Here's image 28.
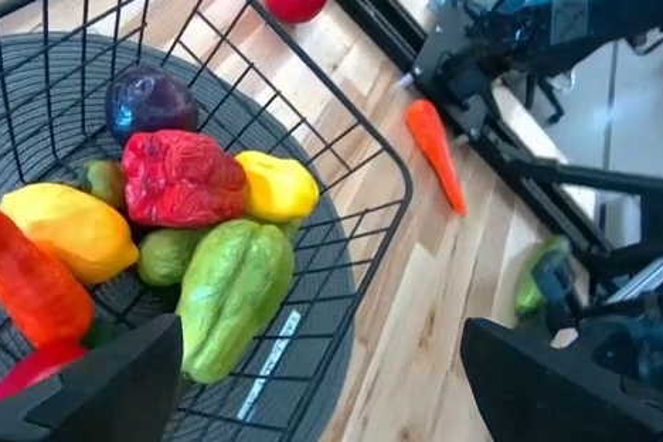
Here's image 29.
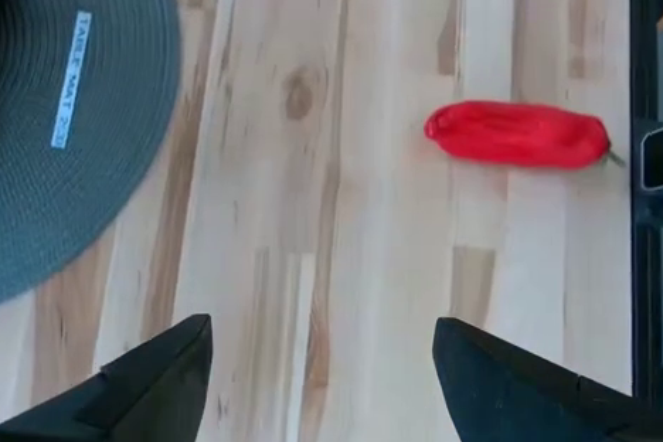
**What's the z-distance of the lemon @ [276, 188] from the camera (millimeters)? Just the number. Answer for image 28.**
312

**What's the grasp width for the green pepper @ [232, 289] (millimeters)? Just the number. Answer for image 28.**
58

